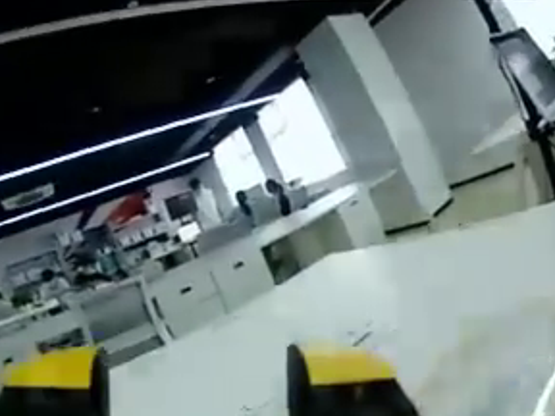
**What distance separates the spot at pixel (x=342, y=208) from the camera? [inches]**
127.5 inches

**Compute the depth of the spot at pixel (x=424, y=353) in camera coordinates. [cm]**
51.2 centimeters

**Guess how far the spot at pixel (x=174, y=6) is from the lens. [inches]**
108.6 inches

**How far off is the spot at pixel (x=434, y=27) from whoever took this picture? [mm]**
4609 millimeters

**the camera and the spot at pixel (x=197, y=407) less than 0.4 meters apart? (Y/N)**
N

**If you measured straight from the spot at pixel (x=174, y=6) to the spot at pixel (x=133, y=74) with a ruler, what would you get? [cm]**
110.8 centimeters

